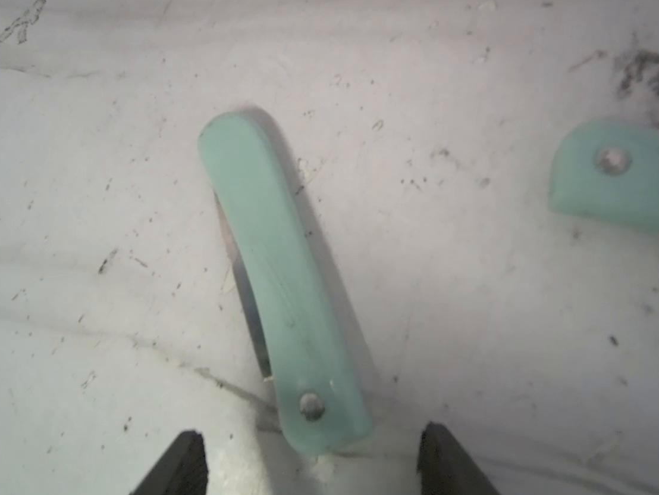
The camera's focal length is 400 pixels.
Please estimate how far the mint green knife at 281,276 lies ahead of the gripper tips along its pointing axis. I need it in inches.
Estimated 1.3in.
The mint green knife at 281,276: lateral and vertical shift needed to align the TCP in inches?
0.3in left and 1.0in up, roughly.
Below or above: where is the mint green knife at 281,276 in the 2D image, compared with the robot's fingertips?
The mint green knife at 281,276 appears above the robot's fingertips in the 2D image.
